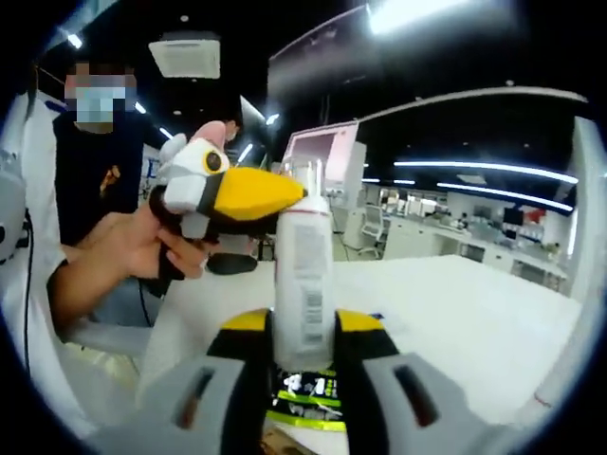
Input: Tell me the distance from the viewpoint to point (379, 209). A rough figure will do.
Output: 3.3 metres
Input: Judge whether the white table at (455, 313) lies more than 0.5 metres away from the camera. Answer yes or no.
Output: no
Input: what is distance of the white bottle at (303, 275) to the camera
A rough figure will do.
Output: 0.1 metres
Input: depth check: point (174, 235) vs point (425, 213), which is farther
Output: point (425, 213)
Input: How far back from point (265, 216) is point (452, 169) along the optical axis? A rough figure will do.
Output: 3.9 metres
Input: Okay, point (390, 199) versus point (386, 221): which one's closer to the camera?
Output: point (386, 221)
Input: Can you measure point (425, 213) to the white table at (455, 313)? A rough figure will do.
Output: 5.1 metres
